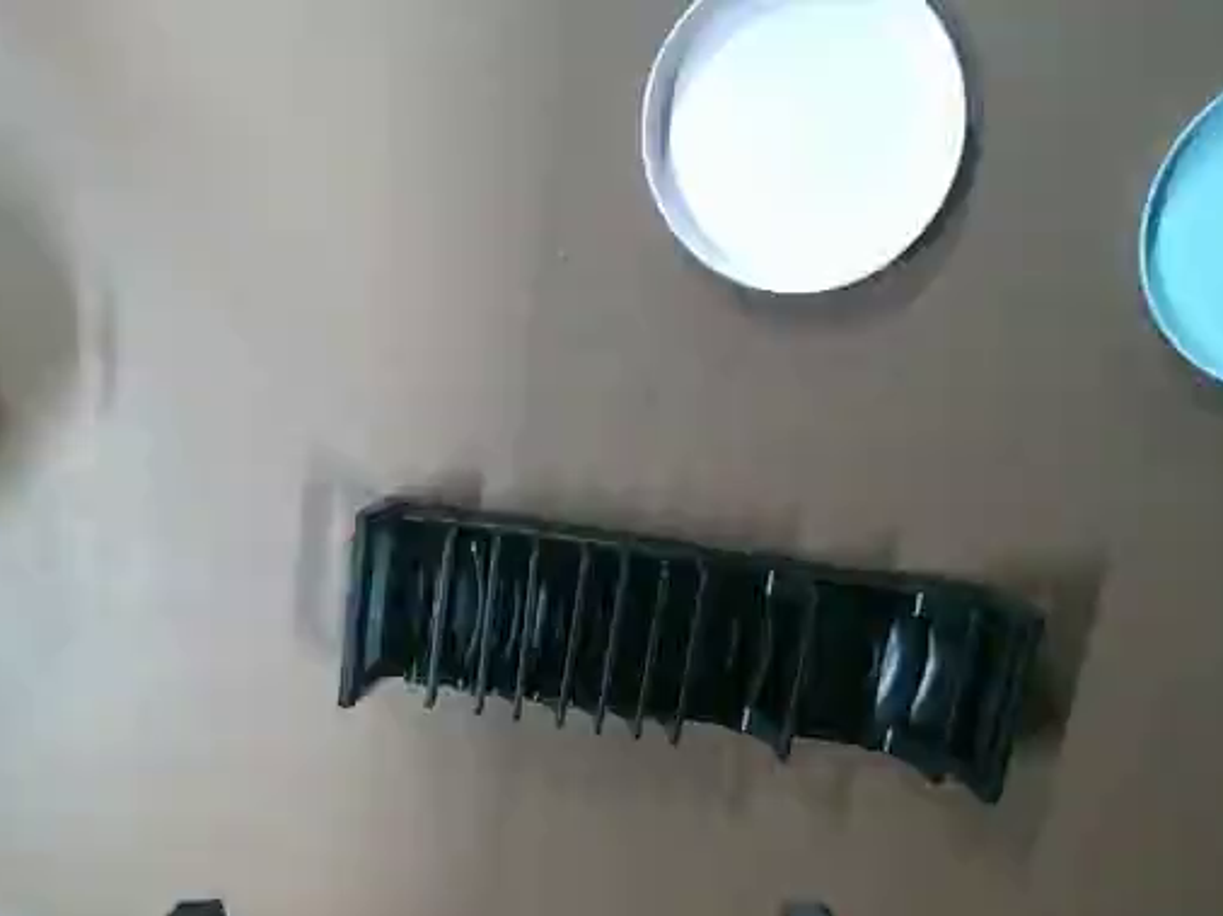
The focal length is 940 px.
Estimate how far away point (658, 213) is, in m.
0.566
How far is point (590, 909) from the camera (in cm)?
66.0
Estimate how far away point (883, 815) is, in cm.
63.4
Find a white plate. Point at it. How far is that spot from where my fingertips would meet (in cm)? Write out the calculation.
Where the fingertips would meet: pixel (510, 912), depth ≈ 15.6 cm
White plate: pixel (803, 119), depth ≈ 54.8 cm
Forward = object depth - fingertip depth = 54.8 - 15.6 = 39.2 cm
Right of the fingertips ≈ 15.1 cm
Down from the fingertips ≈ -32.9 cm
Straight-line distance = √(forward² + right² + down²) = √(39.2² + 15.1² + (-32.9)²) = 53.4 cm
